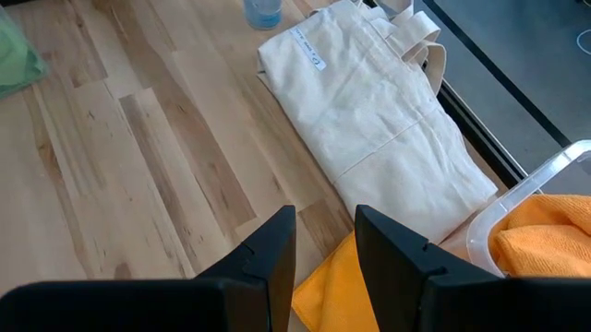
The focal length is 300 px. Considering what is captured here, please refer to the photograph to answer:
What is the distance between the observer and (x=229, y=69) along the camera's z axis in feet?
1.440

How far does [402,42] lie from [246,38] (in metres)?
0.234

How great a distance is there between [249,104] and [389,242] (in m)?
0.372

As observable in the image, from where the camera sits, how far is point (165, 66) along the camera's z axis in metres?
0.428

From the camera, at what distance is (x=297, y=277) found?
1.106ft

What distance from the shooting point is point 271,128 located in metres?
0.408

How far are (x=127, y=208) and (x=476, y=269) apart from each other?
0.369 m

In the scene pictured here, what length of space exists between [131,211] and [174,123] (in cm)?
12.4

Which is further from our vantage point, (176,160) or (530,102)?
(530,102)

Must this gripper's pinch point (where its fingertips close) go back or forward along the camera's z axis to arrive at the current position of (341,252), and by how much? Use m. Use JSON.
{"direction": "forward", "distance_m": 0.216}

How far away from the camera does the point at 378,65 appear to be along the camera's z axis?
1.324ft

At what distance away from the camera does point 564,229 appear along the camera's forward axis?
0.260 meters

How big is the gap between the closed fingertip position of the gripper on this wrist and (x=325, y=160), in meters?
0.257

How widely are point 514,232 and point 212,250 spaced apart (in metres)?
0.300

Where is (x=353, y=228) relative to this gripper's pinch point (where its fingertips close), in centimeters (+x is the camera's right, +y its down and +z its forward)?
(5.3, 5.6, 25.8)

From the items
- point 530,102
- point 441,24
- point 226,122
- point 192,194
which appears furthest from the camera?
point 441,24

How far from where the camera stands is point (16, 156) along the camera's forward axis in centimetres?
35.2

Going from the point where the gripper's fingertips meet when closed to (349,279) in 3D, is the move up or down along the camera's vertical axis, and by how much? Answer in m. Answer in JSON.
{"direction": "down", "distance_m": 0.102}

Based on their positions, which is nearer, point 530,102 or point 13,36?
point 13,36

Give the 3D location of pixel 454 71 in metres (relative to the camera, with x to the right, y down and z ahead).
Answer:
(0.881, -0.552, 1.710)

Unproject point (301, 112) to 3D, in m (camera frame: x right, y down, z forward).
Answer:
(0.000, -0.070, 0.384)

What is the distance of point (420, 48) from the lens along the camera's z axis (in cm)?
40.6

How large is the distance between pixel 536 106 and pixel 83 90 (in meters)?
2.082

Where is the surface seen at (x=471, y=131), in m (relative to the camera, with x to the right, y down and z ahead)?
(0.244, -0.052, 0.427)

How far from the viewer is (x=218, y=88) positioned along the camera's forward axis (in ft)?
1.391

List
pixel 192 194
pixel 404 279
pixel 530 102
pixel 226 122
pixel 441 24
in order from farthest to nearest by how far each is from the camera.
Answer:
pixel 441 24
pixel 530 102
pixel 226 122
pixel 192 194
pixel 404 279
